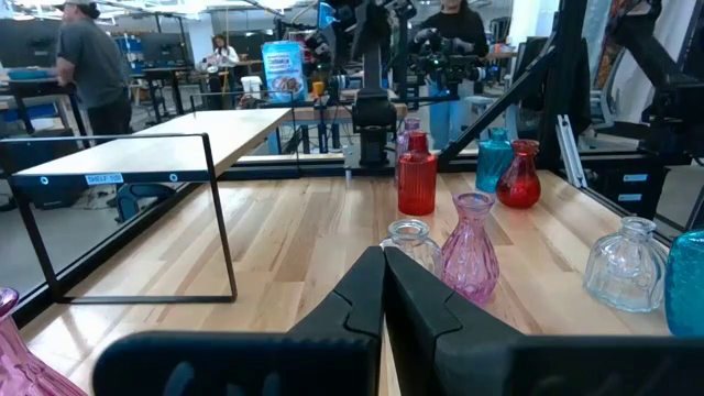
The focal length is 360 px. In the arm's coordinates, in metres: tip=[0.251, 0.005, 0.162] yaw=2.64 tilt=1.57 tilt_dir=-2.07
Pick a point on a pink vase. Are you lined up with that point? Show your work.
Pink vase: at (30, 378)
Where the gripper would land if lowered vertically: below the image
Error right in the image ≈ -0.173 m
Error up in the image ≈ 0.036 m
Image right, in the arm's axes = (cos(yaw), sin(yaw)) = (cos(2.64), sin(2.64)) = (-0.877, 0.481)
Image up, in the arm's axes = (-sin(yaw), cos(yaw)) = (-0.481, -0.877)
Move = error right × image right + error up × image up = -0.173 × (-0.877, 0.481) + 0.036 × (-0.481, -0.877) = (0.134, -0.115) m
Target = tip + move = (0.251, 0.005) + (0.134, -0.115) = (0.385, -0.110) m
Distance to move = √(0.134² + (-0.115)²) = 0.177 m
Lined up (within 0.02 m)? 0.177 ≥ 0.02, so no
